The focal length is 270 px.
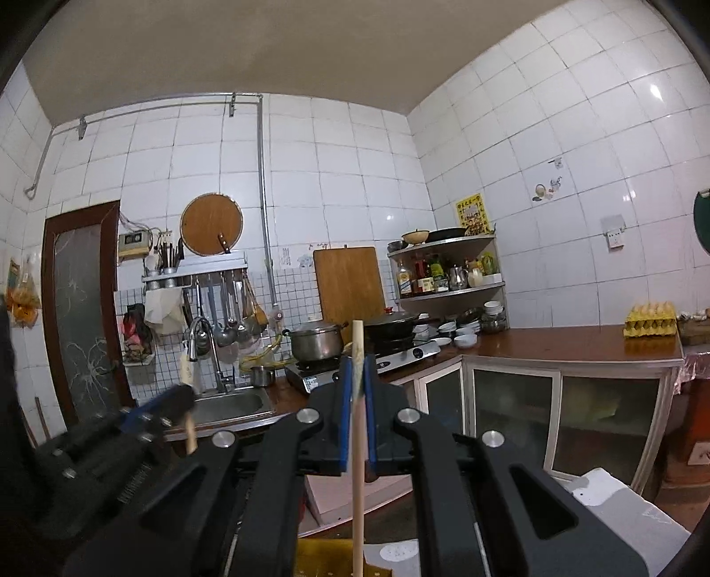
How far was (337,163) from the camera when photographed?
1.78m

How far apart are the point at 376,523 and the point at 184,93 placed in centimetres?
284.1

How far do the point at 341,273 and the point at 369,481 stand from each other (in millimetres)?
1188

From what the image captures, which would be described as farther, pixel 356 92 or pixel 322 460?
pixel 356 92

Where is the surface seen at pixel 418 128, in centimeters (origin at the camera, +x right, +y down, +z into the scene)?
(56.1, -145.3, 209.3)

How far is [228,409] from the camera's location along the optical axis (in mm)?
980

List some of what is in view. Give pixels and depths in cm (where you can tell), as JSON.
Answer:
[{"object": "corner shelf", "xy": [448, 275], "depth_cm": 169.8}, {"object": "egg tray", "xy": [652, 318]}, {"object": "kitchen counter", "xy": [555, 346], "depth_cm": 99.3}]

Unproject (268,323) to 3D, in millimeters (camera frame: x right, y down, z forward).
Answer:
(-468, 170, 1402)

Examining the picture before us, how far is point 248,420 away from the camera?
32.84 inches

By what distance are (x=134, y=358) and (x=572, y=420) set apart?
197.5 centimetres

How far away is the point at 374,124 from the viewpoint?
6.516ft

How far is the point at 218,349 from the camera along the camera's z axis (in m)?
1.27

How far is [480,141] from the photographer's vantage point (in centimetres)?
158.7

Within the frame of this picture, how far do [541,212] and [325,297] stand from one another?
1.41 metres

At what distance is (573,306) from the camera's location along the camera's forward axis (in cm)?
119.9

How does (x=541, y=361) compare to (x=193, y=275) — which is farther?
(x=193, y=275)

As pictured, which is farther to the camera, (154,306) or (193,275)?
(193,275)

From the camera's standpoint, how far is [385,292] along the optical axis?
6.003 ft
